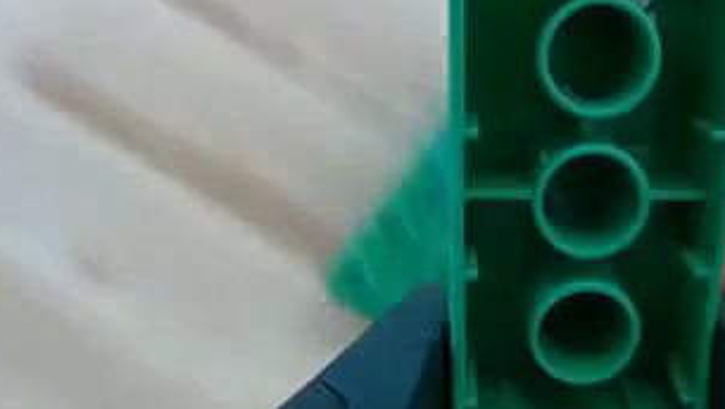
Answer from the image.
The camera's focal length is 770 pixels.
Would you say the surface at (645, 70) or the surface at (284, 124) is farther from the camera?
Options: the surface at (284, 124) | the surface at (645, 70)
the surface at (284, 124)
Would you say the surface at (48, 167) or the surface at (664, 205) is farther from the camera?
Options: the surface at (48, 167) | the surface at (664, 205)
the surface at (48, 167)
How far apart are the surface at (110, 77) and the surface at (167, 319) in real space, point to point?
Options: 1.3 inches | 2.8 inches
2.8 inches
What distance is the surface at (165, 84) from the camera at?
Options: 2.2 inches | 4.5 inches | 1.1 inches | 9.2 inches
9.2 inches
